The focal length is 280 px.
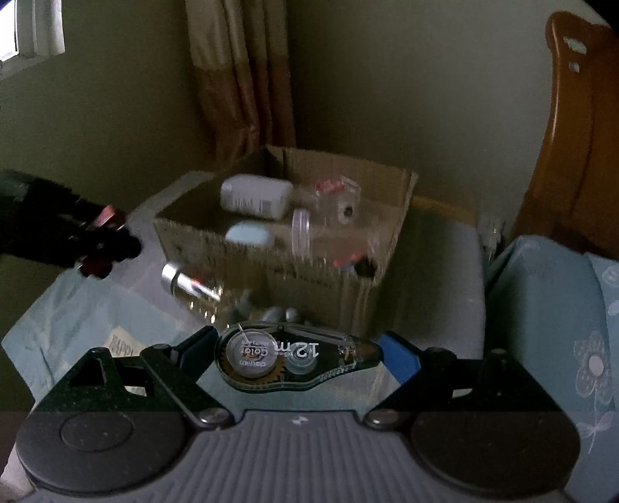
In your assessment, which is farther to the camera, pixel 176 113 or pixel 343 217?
pixel 176 113

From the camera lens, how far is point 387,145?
812 mm

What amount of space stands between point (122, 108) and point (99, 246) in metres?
0.565

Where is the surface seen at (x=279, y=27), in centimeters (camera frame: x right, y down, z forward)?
(-4.9, -60.5, 54.5)

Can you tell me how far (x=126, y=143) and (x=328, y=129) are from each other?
62.5cm

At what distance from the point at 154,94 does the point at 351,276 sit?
66.7 centimetres

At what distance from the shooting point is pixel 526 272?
1.469 feet

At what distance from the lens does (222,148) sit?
75.8cm

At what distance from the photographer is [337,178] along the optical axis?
1.278ft

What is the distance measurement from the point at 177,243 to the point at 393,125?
741mm

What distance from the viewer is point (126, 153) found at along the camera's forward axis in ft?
1.823

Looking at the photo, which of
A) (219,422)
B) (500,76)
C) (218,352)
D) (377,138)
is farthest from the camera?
(377,138)

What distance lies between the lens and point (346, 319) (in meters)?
0.246

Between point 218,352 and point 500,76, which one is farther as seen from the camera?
point 500,76

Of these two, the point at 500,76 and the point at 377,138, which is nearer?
the point at 500,76

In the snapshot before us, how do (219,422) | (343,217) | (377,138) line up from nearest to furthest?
(219,422), (343,217), (377,138)

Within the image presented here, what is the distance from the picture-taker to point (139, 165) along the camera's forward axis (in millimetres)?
602

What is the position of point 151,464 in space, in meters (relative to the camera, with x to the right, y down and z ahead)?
(-0.026, 0.036, 0.037)

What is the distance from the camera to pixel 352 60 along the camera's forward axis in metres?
0.687

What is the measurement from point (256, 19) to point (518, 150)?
0.768m

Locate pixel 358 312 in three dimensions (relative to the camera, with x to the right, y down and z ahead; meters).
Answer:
(0.049, 0.039, 0.232)

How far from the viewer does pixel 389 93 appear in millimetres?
702

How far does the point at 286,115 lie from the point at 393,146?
34.0 cm
